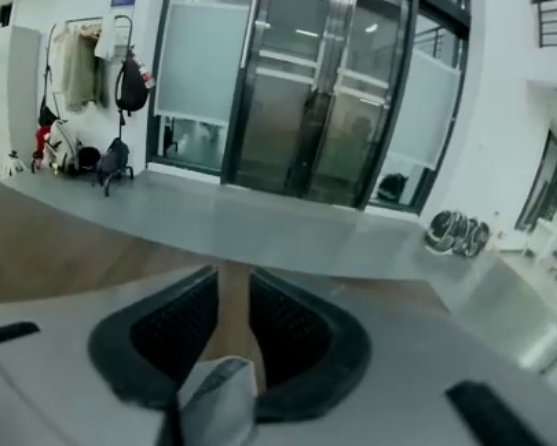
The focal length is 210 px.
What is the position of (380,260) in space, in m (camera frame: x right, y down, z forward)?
(0.842, 0.334, 1.756)

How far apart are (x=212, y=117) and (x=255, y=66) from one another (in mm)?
675

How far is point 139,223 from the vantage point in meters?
1.290

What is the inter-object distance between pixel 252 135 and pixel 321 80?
885 mm

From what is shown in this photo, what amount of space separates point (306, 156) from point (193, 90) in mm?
1378

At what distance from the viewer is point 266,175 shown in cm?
223.4

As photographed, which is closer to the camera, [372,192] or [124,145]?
[124,145]

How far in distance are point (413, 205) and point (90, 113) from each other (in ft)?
13.240

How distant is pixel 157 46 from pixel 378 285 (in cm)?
242.0

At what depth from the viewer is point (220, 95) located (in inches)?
68.05

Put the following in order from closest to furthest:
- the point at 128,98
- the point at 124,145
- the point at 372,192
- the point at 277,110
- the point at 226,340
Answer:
the point at 226,340 < the point at 128,98 < the point at 124,145 < the point at 277,110 < the point at 372,192

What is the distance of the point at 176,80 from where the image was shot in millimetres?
1582

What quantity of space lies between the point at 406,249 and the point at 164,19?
3308 mm

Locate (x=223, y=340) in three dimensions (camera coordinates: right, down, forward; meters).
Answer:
(-0.047, 0.116, 0.193)

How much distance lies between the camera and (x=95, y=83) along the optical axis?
106.6 centimetres

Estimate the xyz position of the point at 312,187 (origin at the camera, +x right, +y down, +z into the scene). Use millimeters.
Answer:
(391, -381, 2341)

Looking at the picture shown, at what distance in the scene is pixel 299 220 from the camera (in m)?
1.986

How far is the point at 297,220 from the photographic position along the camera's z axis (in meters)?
1.977

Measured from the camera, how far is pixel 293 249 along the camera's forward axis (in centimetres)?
160.5

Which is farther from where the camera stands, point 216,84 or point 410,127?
point 410,127

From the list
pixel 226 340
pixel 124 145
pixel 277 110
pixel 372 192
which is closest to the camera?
pixel 226 340

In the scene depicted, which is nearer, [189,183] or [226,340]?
[226,340]

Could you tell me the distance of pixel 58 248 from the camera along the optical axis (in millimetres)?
169
